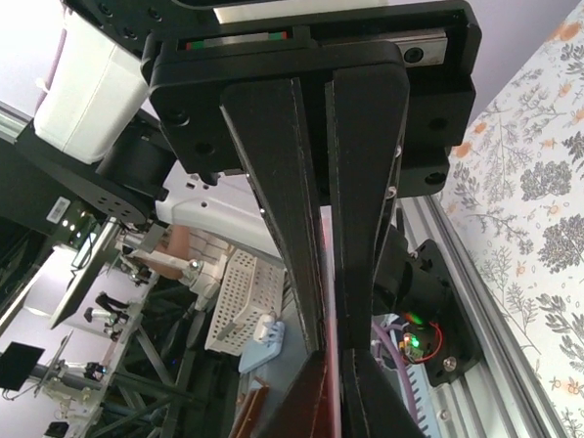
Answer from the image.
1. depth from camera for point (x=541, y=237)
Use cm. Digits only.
41.2
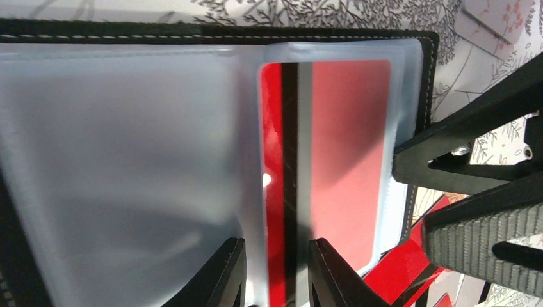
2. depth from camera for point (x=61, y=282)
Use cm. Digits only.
6.9
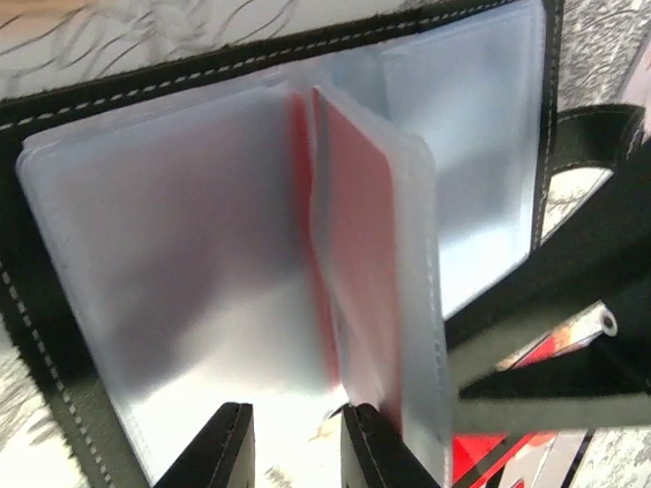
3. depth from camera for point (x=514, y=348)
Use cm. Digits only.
9.2
